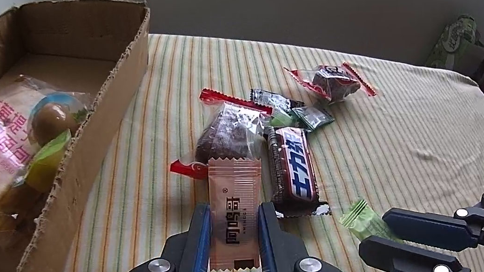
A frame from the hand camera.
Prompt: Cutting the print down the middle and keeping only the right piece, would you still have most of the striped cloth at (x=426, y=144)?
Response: Yes

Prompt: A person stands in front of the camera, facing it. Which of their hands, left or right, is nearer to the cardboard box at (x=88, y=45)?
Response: Right

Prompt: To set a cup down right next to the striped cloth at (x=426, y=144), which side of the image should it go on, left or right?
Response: Right

